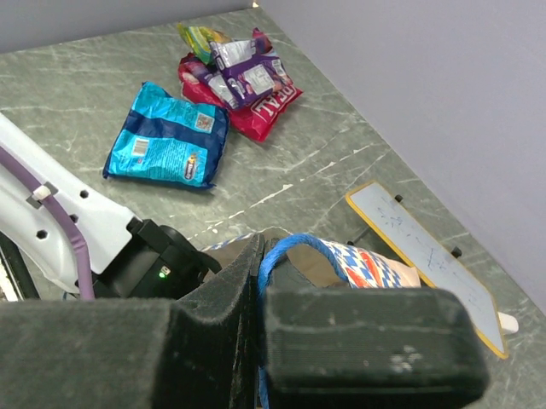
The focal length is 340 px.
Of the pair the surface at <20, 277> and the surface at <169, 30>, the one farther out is the surface at <169, 30>.
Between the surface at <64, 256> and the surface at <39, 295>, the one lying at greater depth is the surface at <39, 295>.
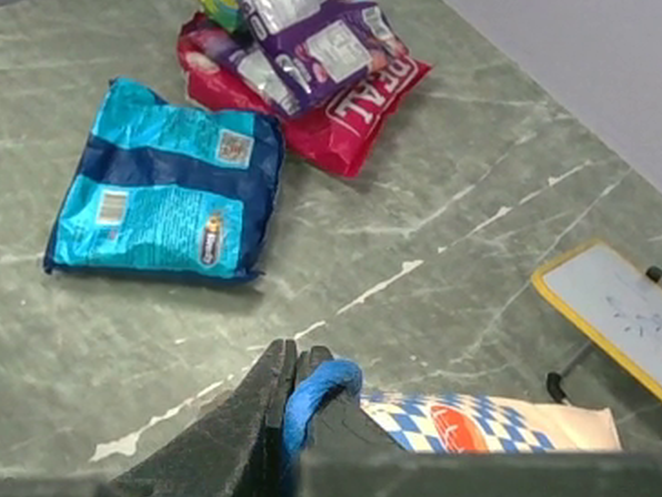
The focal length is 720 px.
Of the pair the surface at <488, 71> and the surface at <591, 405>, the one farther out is the surface at <488, 71>.
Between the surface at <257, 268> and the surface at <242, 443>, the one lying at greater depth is the surface at <257, 268>.
